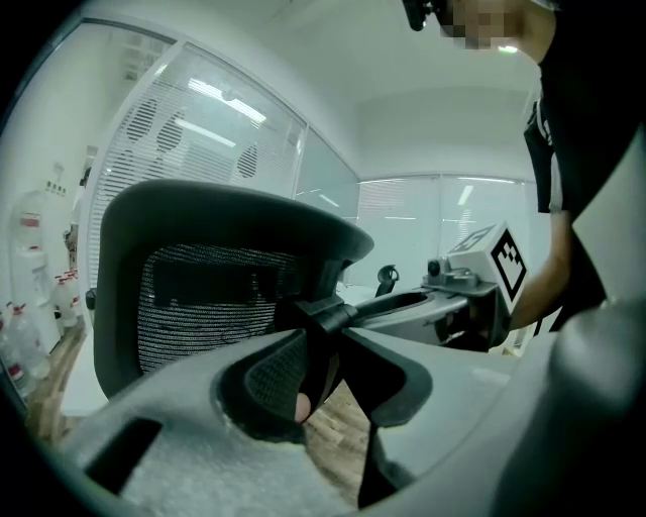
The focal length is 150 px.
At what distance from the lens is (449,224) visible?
1.549 m

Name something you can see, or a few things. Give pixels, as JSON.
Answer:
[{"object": "mesh headrest", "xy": [202, 293]}]

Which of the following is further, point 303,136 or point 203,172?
point 303,136

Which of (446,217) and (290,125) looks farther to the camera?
(446,217)

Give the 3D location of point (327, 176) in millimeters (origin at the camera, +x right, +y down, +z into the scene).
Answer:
(42, -898, 1597)

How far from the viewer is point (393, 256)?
6.391 feet

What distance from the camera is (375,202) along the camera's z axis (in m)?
2.087

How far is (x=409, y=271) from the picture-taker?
182.7 centimetres

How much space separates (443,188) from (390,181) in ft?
2.415

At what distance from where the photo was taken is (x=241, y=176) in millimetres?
906

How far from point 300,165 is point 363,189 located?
125.5cm

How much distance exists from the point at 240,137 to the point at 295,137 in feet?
1.749

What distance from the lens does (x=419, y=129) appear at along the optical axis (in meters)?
1.639

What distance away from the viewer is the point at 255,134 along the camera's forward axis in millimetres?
900

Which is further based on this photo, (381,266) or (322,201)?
(381,266)

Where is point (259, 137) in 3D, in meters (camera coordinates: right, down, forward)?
(-0.481, -0.892, 0.931)

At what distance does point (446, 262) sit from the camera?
0.142 m

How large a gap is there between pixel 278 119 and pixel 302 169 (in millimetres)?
486
